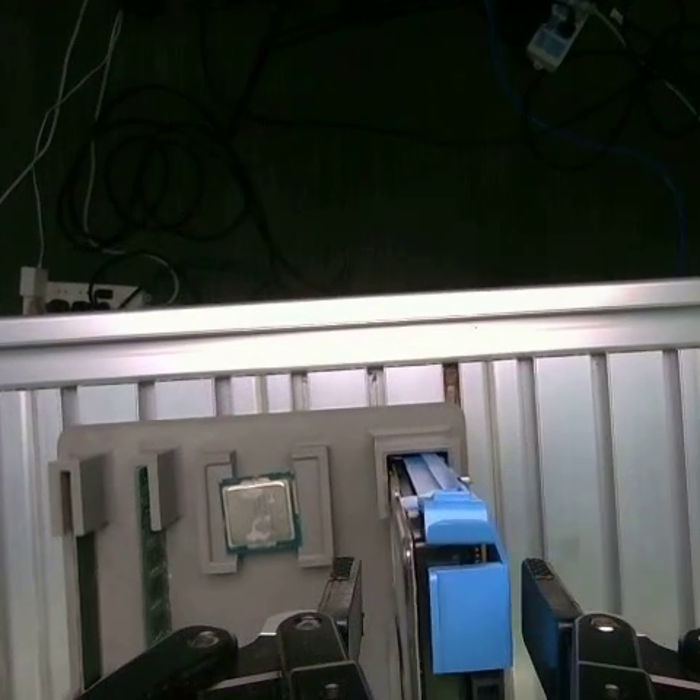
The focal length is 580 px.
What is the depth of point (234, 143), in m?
1.12
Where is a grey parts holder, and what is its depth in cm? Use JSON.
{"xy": [115, 454], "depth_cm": 28.7}
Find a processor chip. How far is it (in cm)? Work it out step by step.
Location: (257, 514)
Edges: (256, 478), (262, 550)
Span in the image = √((262 - 256)² + (550 - 478)²) = 72 px
Real span ≈ 3.6 cm
Distance from the camera = focal length × real span / span in the image = 580 × 3.6 / 72 = 29.0 cm
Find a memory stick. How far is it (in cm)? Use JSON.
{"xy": [155, 562], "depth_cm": 27.3}
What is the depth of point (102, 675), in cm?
28.1
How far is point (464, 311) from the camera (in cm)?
30.5
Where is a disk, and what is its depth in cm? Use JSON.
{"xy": [454, 584], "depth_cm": 14.4}
